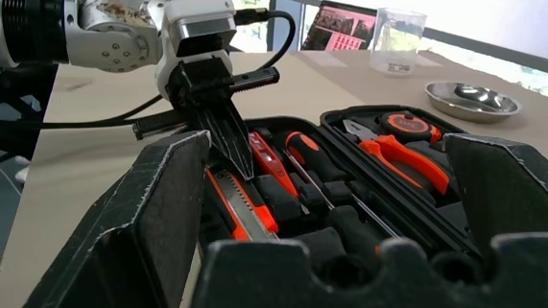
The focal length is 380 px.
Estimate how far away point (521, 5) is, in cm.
82.2
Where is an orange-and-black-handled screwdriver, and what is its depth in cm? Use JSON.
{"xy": [408, 129], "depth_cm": 40.1}
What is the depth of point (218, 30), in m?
0.26
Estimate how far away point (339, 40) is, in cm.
110.9
